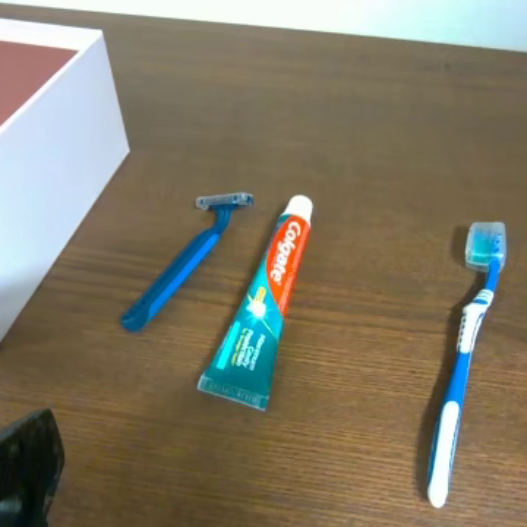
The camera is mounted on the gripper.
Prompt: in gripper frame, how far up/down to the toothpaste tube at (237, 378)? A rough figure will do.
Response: 0.08 m down.

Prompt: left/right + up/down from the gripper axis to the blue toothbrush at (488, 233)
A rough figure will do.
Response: 0.13 m right, 0.04 m down.

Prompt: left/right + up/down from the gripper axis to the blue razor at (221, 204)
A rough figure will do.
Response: 0.05 m left, 0.03 m down.

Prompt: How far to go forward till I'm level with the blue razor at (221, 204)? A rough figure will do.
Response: About 0.25 m.

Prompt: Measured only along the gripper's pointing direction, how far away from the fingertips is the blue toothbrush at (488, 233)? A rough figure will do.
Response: About 0.22 m.

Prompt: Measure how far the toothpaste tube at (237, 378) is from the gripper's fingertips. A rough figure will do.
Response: About 0.15 m.

